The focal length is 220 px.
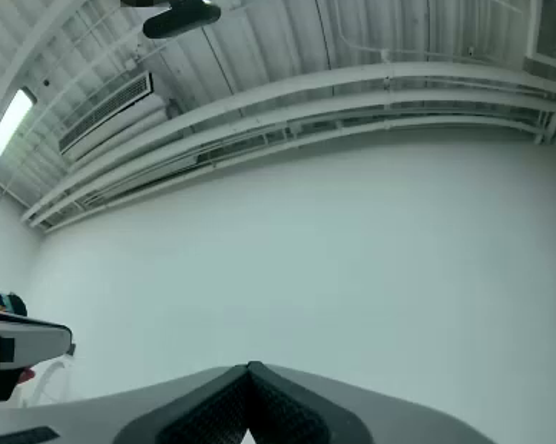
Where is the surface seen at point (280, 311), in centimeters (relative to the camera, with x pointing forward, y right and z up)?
(91.6, 1.6, -39.8)

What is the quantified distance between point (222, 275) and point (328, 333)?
0.613 meters

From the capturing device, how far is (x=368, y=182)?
128.2 centimetres

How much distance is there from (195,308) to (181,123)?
1.193 meters

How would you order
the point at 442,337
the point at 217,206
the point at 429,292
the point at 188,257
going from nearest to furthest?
1. the point at 442,337
2. the point at 429,292
3. the point at 188,257
4. the point at 217,206

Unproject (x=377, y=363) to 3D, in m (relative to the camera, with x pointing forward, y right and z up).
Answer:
(0.694, 0.397, -0.519)

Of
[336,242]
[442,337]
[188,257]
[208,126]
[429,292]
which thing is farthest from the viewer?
[208,126]

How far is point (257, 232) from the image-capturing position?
48.78 inches

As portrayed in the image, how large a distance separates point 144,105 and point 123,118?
21.8 centimetres

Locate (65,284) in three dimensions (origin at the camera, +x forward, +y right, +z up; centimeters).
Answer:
(142.0, -200.1, -51.7)

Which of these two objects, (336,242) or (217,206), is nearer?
(336,242)

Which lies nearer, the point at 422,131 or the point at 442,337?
the point at 442,337

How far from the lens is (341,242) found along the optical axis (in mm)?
1070

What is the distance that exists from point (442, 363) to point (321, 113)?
151.9cm

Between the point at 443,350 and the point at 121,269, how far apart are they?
1951 mm

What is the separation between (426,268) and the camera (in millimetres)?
885

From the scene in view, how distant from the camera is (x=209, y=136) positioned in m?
1.424

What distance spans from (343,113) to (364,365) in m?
1.473

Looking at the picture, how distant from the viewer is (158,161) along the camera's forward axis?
1.535 metres

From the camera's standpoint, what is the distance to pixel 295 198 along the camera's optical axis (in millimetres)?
1339

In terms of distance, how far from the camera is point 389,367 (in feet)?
2.208

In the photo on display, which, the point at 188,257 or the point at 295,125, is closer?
the point at 188,257

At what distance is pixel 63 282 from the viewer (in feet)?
4.718
